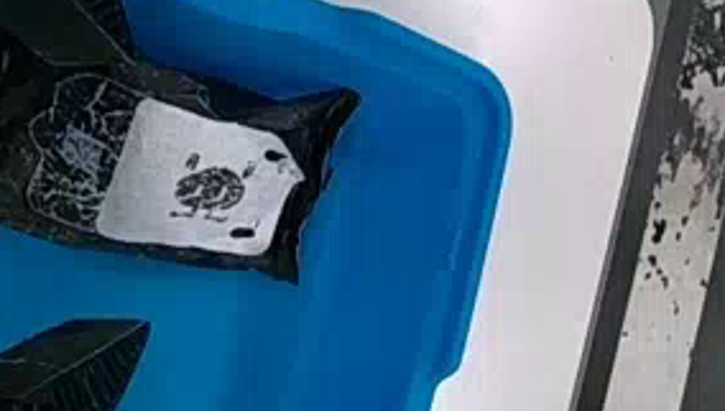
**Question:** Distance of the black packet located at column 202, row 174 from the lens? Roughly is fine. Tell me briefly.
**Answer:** I'd say 0.19 meters.

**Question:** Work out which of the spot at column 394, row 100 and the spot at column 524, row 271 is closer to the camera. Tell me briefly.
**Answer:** The spot at column 394, row 100 sits closer.

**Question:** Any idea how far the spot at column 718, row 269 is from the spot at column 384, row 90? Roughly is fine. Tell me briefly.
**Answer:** Roughly 2.07 meters.

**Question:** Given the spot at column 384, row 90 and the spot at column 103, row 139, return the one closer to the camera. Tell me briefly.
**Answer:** Pretty sure it's the spot at column 103, row 139.

